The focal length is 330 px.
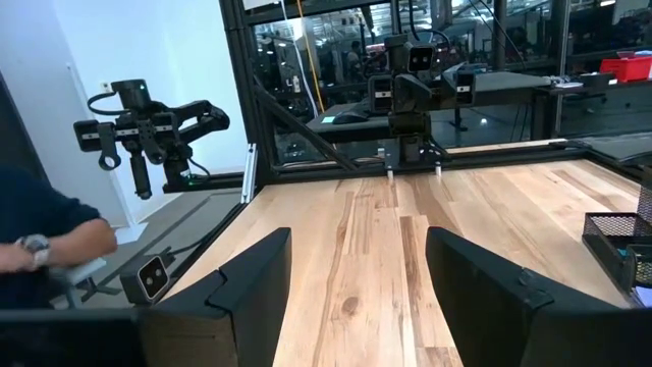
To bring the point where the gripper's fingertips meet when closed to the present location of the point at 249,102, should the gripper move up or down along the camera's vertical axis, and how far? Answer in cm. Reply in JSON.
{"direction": "up", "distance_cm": 20.6}

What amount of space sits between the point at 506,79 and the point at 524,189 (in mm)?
655

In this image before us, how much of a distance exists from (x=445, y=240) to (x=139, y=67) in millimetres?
2527

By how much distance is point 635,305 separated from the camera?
319 millimetres

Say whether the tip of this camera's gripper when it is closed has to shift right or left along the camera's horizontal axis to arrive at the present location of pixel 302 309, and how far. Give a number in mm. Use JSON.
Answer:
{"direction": "left", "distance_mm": 45}

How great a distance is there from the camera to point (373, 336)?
12.81 inches

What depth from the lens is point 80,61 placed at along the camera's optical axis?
1799 mm

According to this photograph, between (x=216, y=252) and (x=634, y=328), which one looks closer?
(x=634, y=328)

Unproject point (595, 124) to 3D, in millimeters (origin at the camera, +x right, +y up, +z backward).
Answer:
(2733, 624, -3395)

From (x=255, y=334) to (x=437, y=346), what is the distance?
0.941 feet

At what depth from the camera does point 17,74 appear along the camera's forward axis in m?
1.683

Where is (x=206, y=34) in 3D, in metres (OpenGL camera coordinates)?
(-0.888, 1.060, -2.306)

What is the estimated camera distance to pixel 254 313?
0.224 feet

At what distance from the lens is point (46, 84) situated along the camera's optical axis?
5.719 ft

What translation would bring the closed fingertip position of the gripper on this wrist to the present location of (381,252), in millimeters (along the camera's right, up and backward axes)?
(59, -77, -358)

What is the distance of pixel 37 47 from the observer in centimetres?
169.7

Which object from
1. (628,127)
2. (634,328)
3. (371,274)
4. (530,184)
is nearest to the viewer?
(634,328)

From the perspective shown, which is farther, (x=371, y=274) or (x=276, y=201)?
(x=276, y=201)

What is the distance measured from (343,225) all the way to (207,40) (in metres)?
2.262

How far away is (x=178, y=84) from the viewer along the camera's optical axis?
94.64 inches

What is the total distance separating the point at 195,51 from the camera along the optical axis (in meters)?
2.354

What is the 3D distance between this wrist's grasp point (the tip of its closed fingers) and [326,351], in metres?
0.250

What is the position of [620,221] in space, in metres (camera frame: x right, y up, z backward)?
(0.363, -0.046, -0.411)

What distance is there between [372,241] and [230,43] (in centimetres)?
53.0

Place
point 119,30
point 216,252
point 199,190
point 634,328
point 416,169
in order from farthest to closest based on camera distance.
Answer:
point 119,30 > point 199,190 > point 416,169 > point 216,252 > point 634,328

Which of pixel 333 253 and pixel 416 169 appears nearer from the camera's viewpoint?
pixel 333 253

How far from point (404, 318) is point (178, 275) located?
1.065 feet
